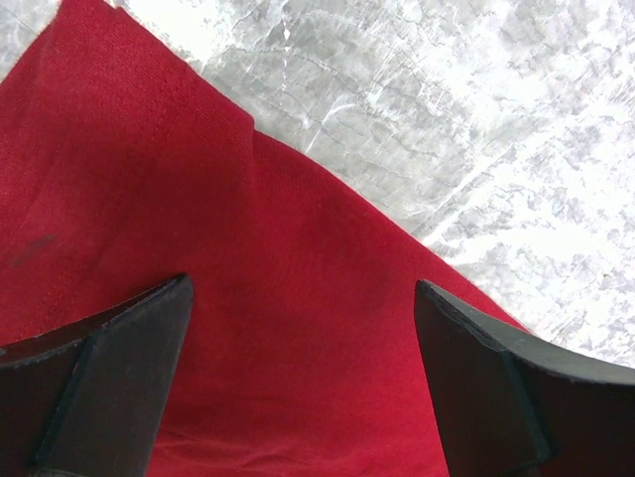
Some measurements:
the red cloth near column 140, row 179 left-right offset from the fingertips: 55 mm left
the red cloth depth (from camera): 133 mm
